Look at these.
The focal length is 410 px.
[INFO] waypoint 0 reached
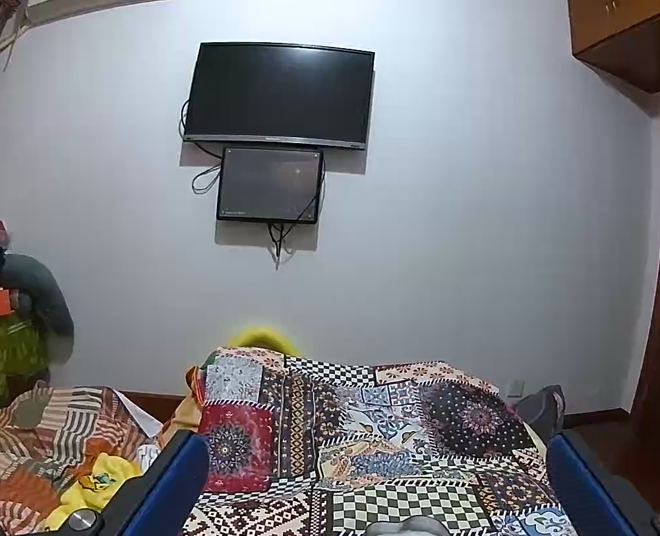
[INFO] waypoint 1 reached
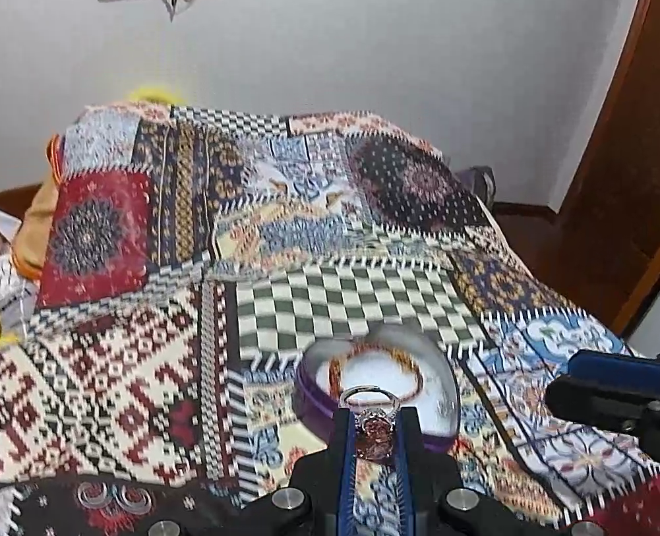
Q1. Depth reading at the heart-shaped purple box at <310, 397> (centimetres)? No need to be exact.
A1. 21 cm.

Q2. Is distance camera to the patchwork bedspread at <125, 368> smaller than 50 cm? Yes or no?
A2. Yes.

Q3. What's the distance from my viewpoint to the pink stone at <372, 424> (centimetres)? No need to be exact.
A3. 12 cm.

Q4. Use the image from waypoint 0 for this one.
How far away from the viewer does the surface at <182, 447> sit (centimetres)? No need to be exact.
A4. 10 cm.

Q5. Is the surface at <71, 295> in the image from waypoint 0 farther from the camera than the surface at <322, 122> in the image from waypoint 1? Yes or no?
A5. Yes.

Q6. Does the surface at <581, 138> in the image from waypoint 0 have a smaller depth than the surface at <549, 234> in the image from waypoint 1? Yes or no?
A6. Yes.

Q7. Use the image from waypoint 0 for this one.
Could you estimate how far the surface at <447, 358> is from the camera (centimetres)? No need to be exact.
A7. 174 cm.

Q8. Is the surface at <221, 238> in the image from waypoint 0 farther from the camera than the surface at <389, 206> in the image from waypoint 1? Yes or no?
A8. Yes.

